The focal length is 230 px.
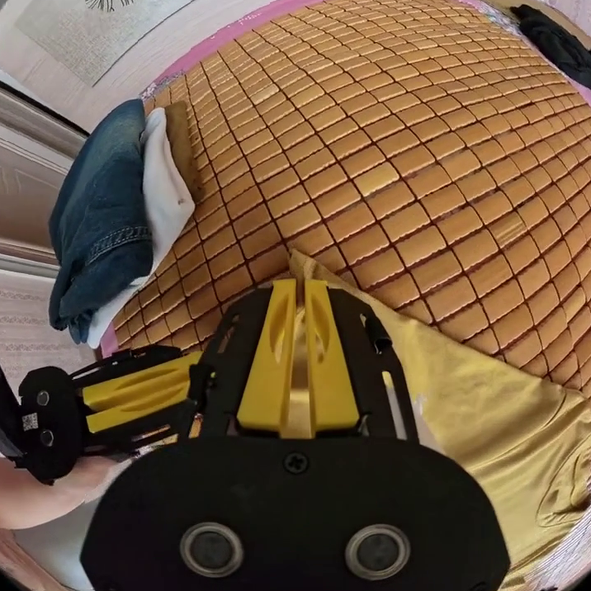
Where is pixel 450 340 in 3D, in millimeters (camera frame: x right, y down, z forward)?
(116, 35, 152)

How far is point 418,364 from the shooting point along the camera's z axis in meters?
0.157

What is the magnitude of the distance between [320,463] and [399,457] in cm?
1.9

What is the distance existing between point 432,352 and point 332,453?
0.143 metres

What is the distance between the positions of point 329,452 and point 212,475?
0.028 meters

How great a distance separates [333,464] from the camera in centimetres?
4.6

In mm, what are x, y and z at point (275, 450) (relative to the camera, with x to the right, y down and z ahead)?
(-5, 37, 49)

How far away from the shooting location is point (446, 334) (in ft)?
0.515

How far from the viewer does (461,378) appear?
5.73 inches

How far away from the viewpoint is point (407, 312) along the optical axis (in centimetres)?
16.7

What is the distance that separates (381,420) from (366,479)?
0.020 m

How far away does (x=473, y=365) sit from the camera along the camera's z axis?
0.470 ft

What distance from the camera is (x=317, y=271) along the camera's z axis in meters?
0.184

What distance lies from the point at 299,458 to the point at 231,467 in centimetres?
1.6

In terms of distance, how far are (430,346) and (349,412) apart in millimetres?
126

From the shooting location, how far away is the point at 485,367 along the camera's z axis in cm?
14.0

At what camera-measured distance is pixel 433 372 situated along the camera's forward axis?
0.501ft

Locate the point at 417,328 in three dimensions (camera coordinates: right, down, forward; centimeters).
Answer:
(9.1, 2.5, 16.0)
